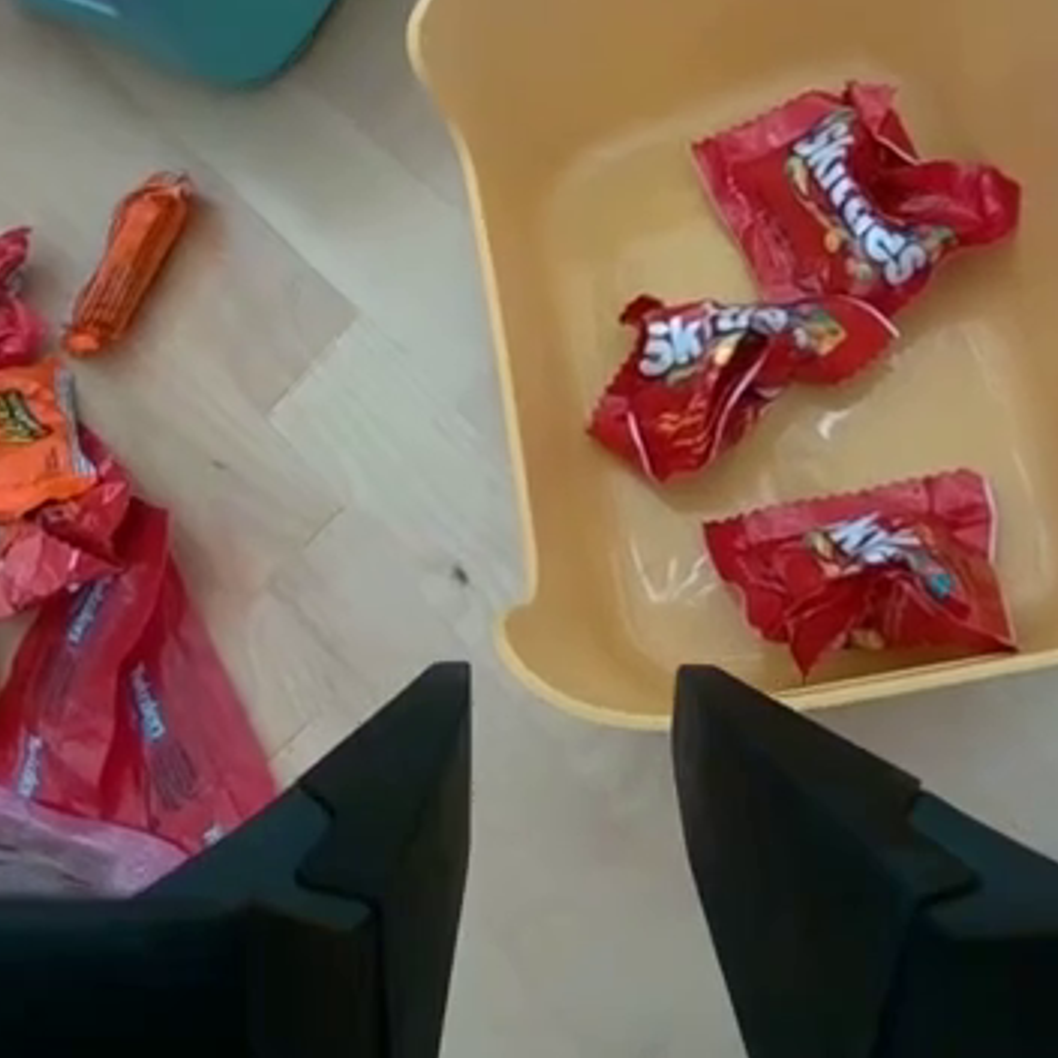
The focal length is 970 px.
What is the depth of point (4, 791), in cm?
31.5
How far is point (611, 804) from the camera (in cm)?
25.9
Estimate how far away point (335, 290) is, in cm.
33.1
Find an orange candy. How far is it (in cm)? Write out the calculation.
Pixel: (151, 217)
Edge pixels: (82, 355), (172, 175)
Size in pixels = √((172 - 82)² + (355 - 175)²) = 201 px
Actual size ≈ 7.3 cm
Distance from the camera = focal length × actual size / size in pixels = 970 × 7.3 / 201 = 35.2 cm
